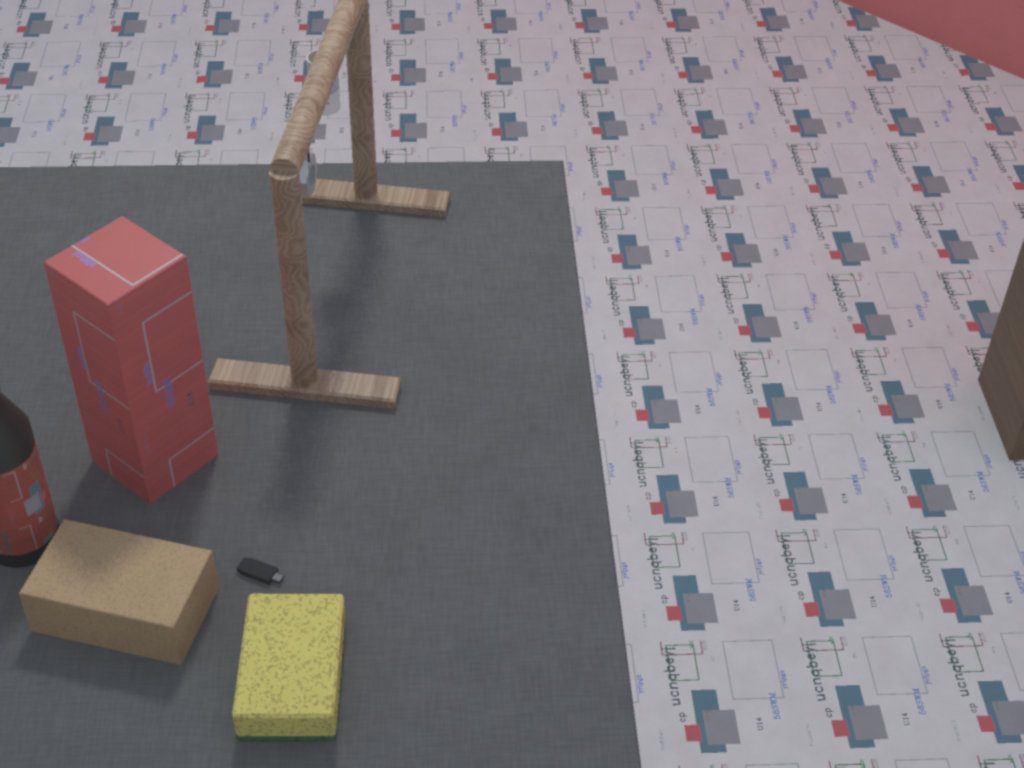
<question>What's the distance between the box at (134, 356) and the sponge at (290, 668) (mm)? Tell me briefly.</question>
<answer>Just about 252 mm.</answer>
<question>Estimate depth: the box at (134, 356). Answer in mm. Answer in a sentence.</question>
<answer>The box at (134, 356) sits about 1108 mm away.</answer>
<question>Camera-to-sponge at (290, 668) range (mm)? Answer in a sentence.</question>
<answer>That's 1059 mm.</answer>
